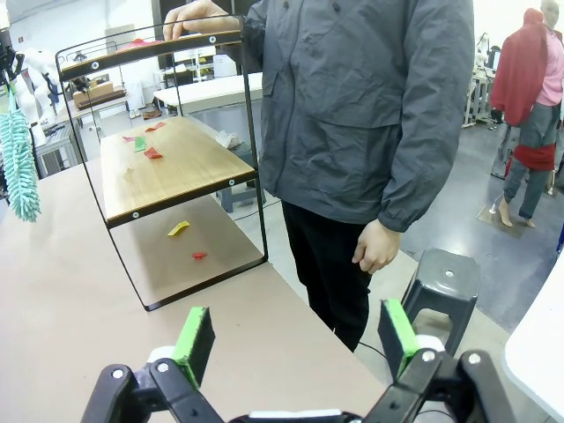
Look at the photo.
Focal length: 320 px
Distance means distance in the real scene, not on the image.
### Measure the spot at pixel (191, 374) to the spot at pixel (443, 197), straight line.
2489 mm

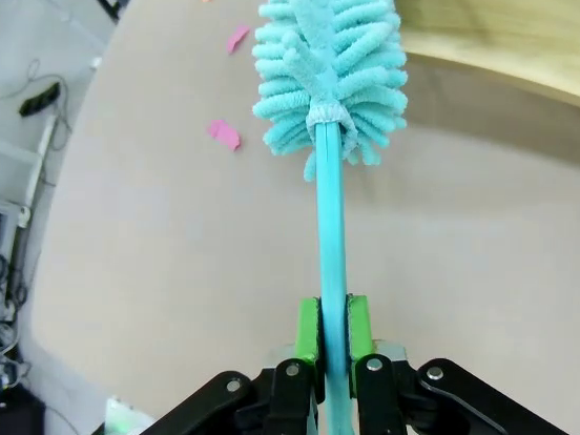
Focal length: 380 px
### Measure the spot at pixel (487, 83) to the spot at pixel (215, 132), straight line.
316 mm

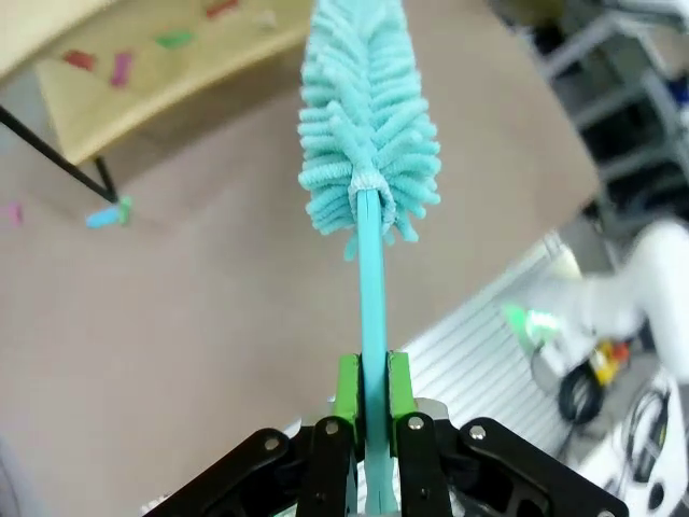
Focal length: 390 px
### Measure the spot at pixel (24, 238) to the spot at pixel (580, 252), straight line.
2074 mm

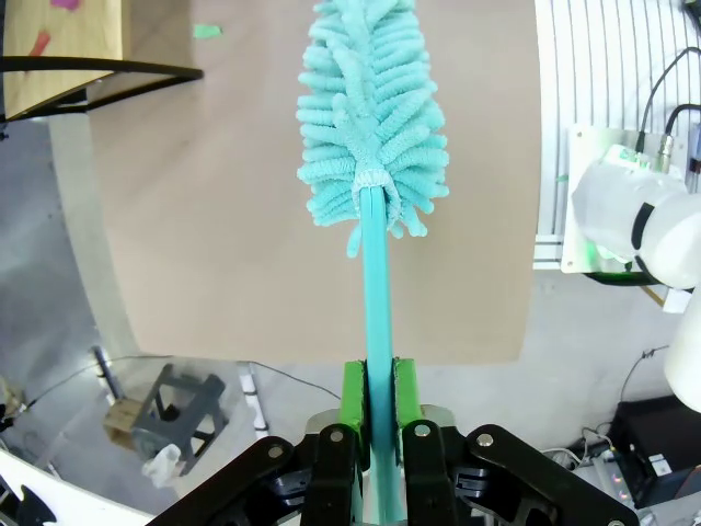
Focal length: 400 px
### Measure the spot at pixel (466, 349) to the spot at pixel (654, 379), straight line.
1614 mm

